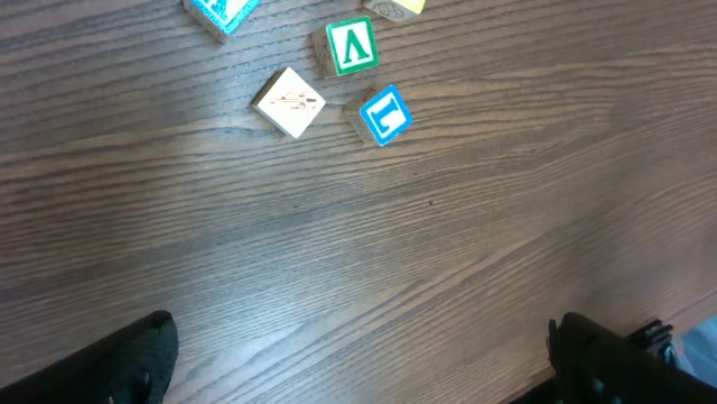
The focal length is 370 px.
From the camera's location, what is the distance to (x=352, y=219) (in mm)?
284

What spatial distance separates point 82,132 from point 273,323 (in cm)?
17.7

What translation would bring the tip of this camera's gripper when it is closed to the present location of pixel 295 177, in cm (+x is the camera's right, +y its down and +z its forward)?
(-4.5, -5.1, 16.3)

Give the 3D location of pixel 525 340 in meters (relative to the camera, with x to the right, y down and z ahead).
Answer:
(0.187, 0.155, 0.408)

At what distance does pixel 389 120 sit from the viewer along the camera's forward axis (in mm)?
243

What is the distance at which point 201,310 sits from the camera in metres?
0.254

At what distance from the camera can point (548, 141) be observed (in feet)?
1.142

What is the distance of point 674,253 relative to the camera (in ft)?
1.616

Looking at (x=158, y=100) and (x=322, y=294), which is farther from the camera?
(x=322, y=294)

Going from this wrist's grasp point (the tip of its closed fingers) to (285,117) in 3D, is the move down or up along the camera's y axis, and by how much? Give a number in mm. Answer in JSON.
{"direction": "up", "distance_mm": 85}

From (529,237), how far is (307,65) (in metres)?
0.274

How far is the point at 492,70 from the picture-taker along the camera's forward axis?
0.303 meters

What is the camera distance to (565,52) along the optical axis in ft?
1.083

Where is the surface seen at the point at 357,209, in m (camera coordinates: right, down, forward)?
(-0.002, 0.005, 0.284)

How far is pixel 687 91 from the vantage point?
417 millimetres

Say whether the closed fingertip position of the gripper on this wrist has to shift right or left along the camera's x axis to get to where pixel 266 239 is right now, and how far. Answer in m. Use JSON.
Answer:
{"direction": "left", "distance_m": 0.066}

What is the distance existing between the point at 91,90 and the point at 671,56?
0.532 meters

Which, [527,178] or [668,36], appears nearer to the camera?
[527,178]

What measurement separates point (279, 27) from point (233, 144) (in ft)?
0.262

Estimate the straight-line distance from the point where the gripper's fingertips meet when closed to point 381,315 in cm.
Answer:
23.4

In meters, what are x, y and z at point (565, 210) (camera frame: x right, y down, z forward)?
(0.216, 0.008, 0.382)

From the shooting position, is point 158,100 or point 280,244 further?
point 280,244

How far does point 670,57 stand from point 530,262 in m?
0.270

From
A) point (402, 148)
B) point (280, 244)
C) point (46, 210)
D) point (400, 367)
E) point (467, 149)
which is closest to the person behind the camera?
point (46, 210)

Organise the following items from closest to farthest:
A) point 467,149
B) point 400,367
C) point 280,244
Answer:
1. point 280,244
2. point 467,149
3. point 400,367

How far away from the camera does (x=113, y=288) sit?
228mm

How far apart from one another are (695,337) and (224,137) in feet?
2.471
